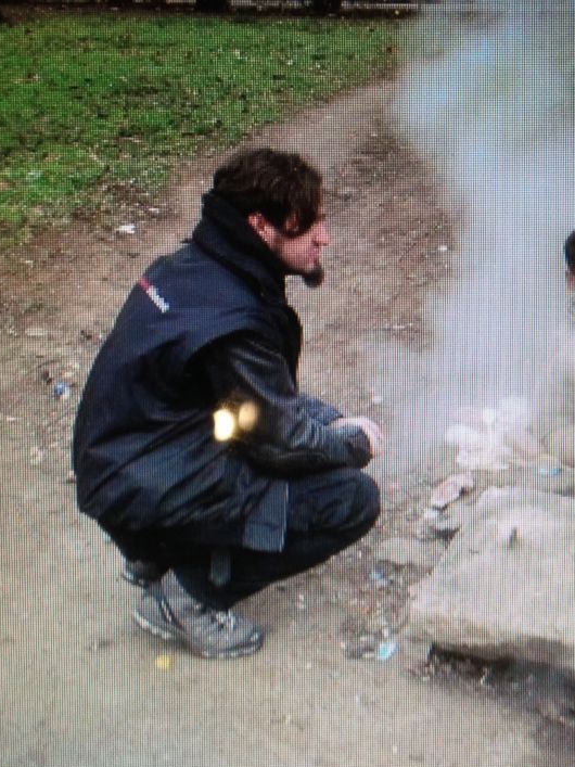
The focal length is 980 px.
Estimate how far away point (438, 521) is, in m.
3.34
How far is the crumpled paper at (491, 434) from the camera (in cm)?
381.8
